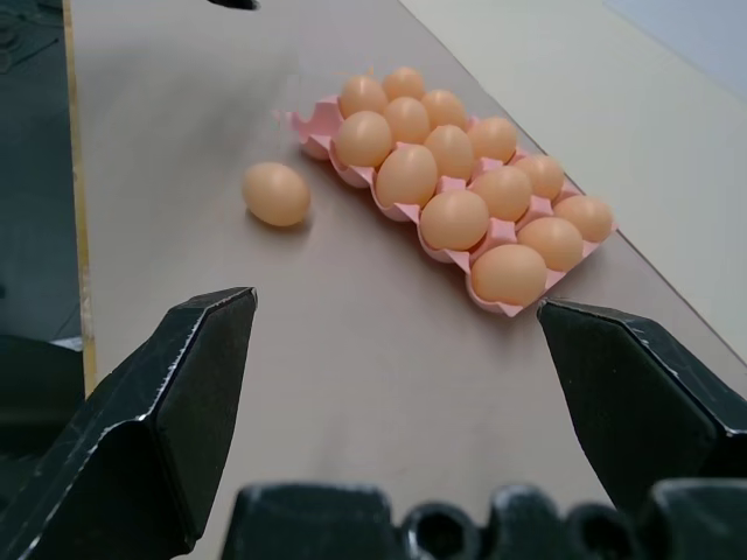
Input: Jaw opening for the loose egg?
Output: Approximately 42 millimetres.
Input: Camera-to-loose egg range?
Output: Approximately 288 millimetres.
